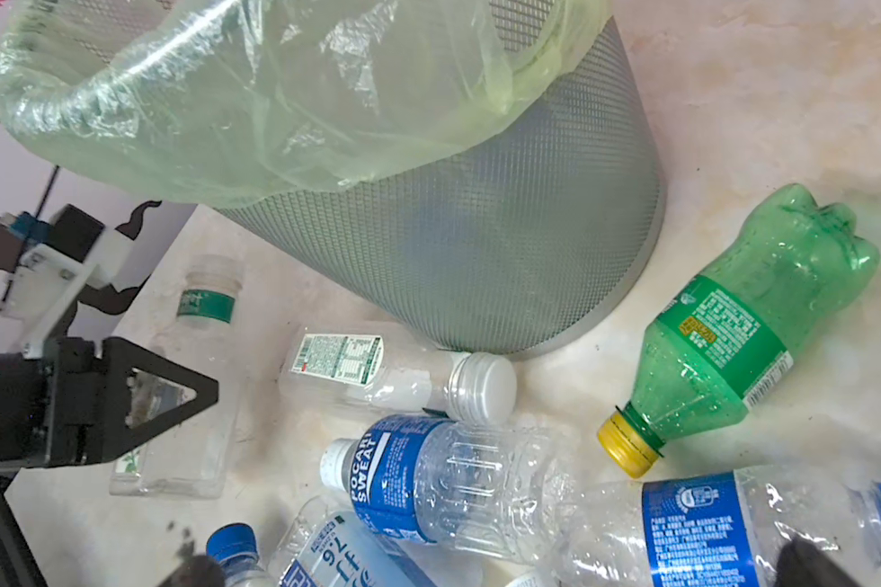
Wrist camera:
If I'm looking through this camera, how far away is the green bottle at (724, 341)? [m] Format: JSON
Answer:
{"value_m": 0.282}
The green bottle at (724, 341) length? [m] Format: JSON
Answer:
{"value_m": 0.160}
